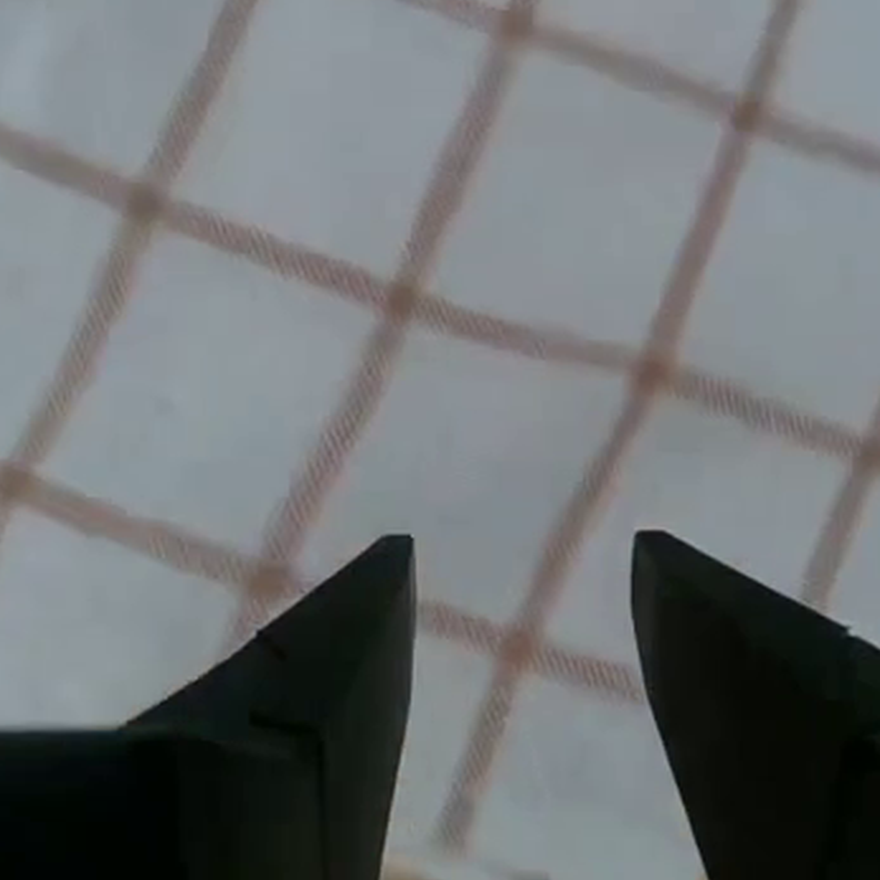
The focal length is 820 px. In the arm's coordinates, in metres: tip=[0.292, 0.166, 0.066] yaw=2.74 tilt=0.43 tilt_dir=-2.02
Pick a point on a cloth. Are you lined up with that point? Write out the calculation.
Cloth: at (511, 262)
Going straight down, the gripper lands at: (501, 549)
Offset right in the picture ≈ 0.003 m
Offset up in the picture ≈ 0.061 m
Picture right, in the arm's axes = (cos(yaw), sin(yaw)) = (cos(2.74), sin(2.74)) = (-0.920, 0.391)
Picture up, in the arm's axes = (-sin(yaw), cos(yaw)) = (-0.391, -0.920)
Move = offset right * picture right + offset up * picture up = 0.003 * (-0.920, 0.391) + 0.061 * (-0.391, -0.920) = (-0.027, -0.055) m
Goal = tip + move = (0.292, 0.166) + (-0.027, -0.055) = (0.265, 0.111) m
Length of the move = sqrt((-0.027)^2 + (-0.055)^2) = 0.061 m
Lined up (within 0.02 m)? 0.061 >= 0.02, so no
